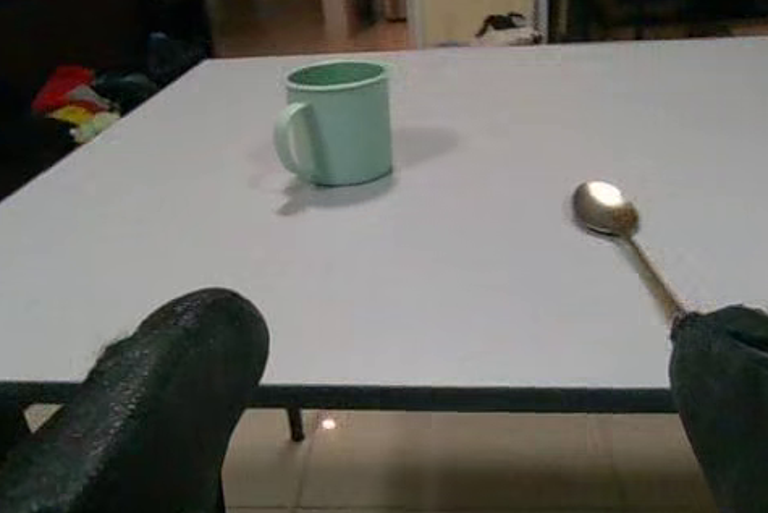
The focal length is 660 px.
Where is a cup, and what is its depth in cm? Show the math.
Location: (332, 136)
Endpoints: (278, 125), (389, 120)
Size in the image = √((389 - 278)² + (125 - 120)²) = 111 px
Physical size ≈ 8.4 cm
Depth = focal length × physical size / size in the image = 660 × 8.4 / 111 = 49.9 cm
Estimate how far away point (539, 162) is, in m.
0.523
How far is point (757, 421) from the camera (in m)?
0.078
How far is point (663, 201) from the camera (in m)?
0.453
